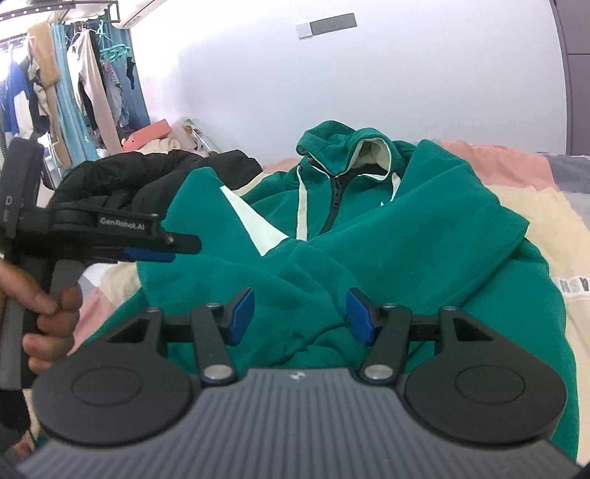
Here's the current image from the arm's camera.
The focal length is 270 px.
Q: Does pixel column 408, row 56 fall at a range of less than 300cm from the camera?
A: yes
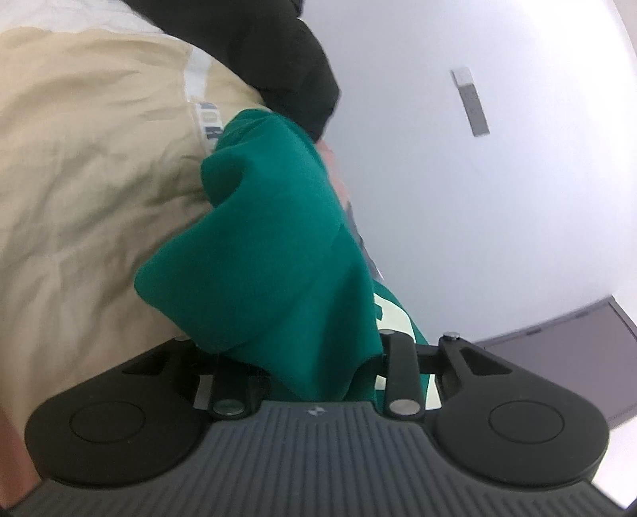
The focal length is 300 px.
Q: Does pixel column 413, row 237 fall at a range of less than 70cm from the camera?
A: no
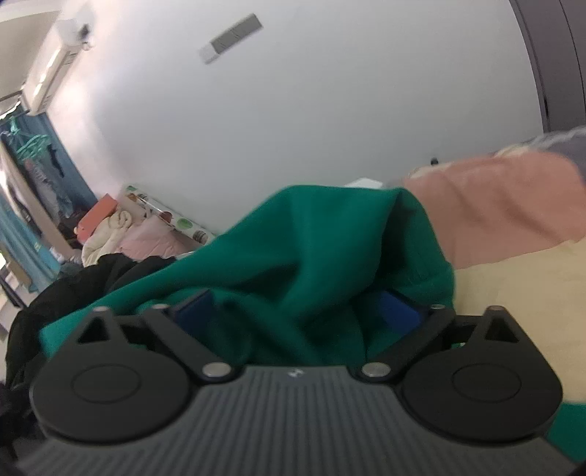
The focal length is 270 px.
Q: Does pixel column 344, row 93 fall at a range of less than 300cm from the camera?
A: yes
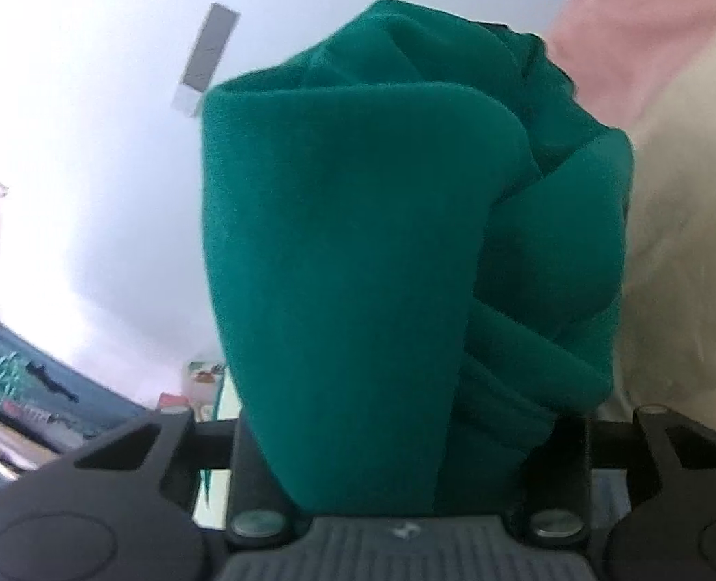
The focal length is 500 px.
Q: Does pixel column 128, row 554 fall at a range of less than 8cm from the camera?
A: yes
